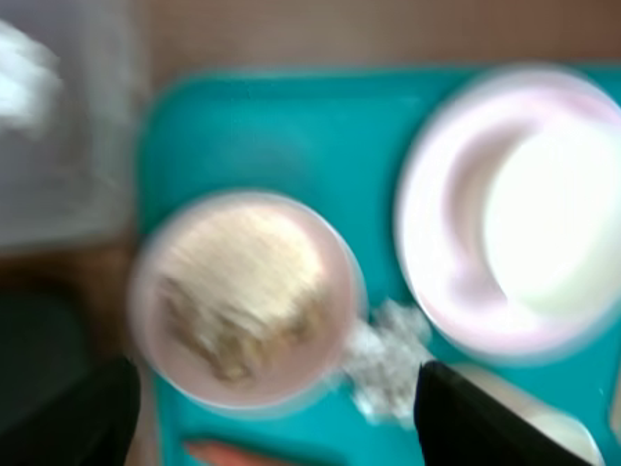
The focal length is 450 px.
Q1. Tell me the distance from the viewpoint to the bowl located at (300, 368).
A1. 26.2 centimetres from the camera.

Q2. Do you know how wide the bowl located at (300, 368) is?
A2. I'd estimate 12.5 centimetres.

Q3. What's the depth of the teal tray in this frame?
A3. The teal tray sits about 27.8 centimetres away.

